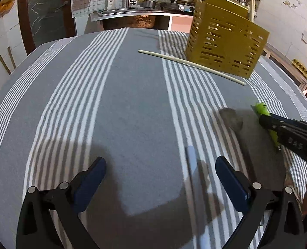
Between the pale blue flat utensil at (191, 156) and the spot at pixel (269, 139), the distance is 138mm.
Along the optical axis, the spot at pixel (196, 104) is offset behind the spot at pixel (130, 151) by 44mm.
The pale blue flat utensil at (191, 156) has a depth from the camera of 131mm.
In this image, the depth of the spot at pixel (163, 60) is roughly 237mm.
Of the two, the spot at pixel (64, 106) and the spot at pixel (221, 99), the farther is the spot at pixel (221, 99).
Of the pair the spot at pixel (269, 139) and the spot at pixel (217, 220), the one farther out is the spot at pixel (269, 139).
